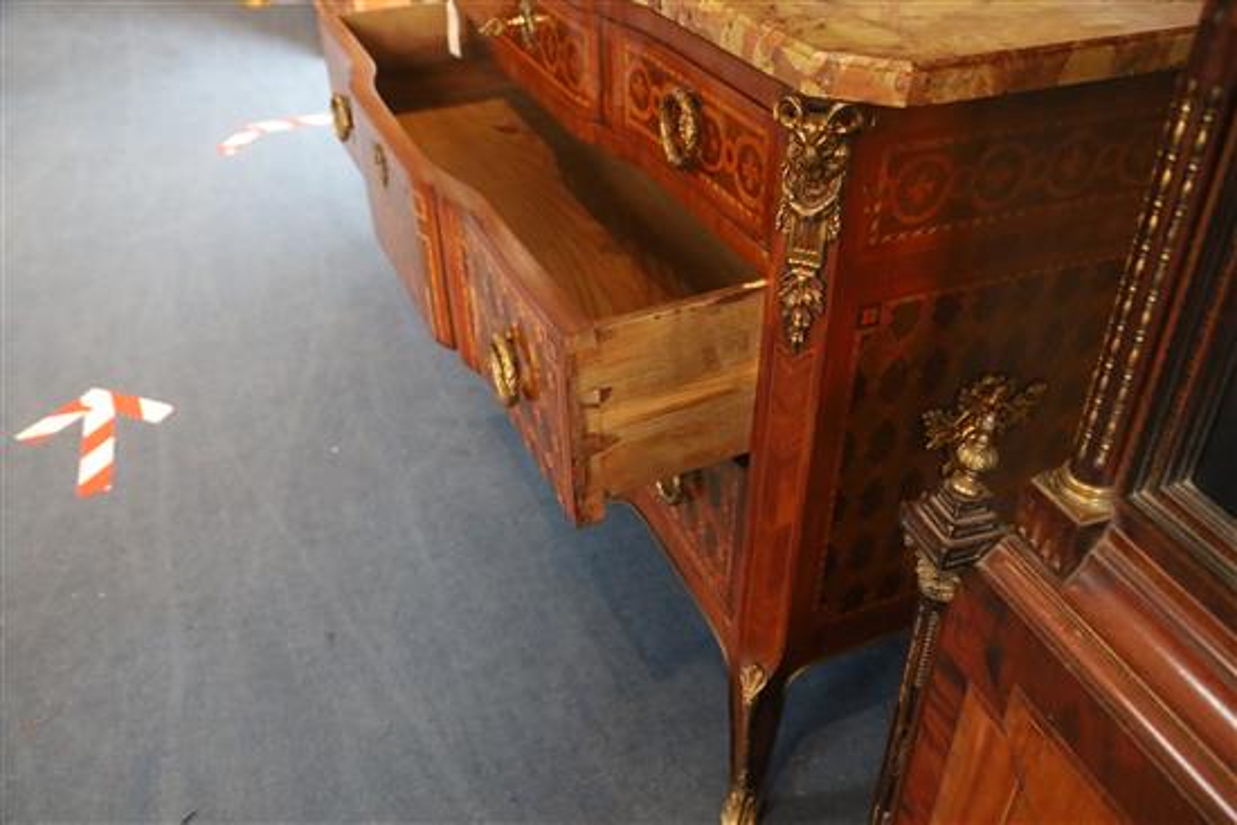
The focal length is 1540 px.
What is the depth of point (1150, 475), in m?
1.238
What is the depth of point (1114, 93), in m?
1.582
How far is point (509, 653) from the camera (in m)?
2.419
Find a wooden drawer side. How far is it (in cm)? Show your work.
Position in the image: (669, 390)
Edges: (583, 509), (761, 284)
Size in the image = √((761 - 583)² + (509 - 284)²) = 287 px
Physical size ≈ 31.1 cm
Distance = focal length · physical size / size in the image = 1540 · 31.1 / 287 = 166.9 cm
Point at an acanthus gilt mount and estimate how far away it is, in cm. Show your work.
Position in the image: (810, 203)
Edges: (797, 351), (822, 104)
Size in the image = √((822 - 797)² + (351 - 104)²) = 248 px
Physical size ≈ 24.4 cm
Distance = focal length · physical size / size in the image = 1540 · 24.4 / 248 = 151.5 cm
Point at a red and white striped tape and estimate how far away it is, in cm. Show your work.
Position in the image: (95, 432)
Edges: (23, 441), (160, 401)
Size in the image = √((160 - 23)² + (441 - 401)²) = 143 px
Physical size ≈ 27.6 cm
Distance = focal length · physical size / size in the image = 1540 · 27.6 / 143 = 297.2 cm
